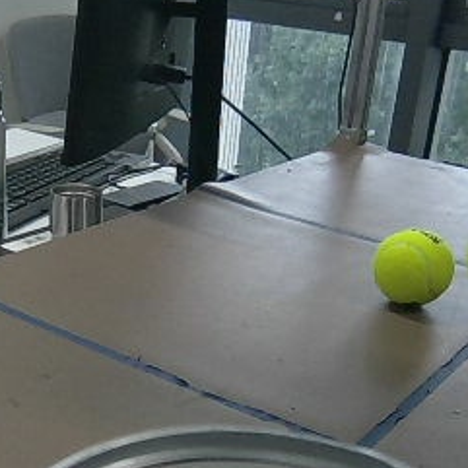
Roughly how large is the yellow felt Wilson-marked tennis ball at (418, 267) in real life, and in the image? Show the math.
Physical size: about 6.5 cm
Edges: (373, 267), (453, 267)
Size in the image = 453 - 373 = 80 px
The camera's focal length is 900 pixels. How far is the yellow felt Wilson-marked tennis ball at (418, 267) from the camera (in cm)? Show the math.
Depth = focal length * physical size / size in the image = 900 * 6.5 / 80 = 73.1 cm
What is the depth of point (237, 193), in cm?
106.9
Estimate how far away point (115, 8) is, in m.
0.991
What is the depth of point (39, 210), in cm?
128.2
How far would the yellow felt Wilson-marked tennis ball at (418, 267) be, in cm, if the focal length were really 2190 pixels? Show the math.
Depth = focal length * physical size / size in the image = 2190 * 6.5 / 80 = 177.9 cm
